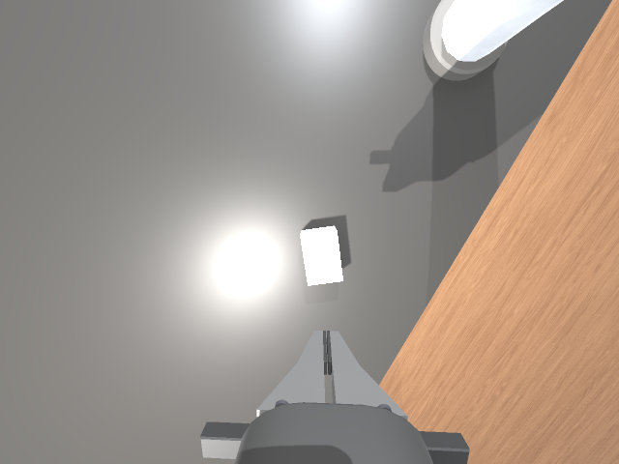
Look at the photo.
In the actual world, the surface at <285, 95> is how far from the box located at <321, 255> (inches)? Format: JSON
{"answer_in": 8.1}
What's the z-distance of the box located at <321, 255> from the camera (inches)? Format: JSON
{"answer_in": 11.3}
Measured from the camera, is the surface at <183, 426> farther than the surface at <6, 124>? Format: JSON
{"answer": true}
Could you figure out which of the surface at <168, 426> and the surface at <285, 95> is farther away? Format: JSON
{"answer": "surface at <168, 426>"}
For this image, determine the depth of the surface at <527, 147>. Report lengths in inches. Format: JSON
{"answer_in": 39.6}
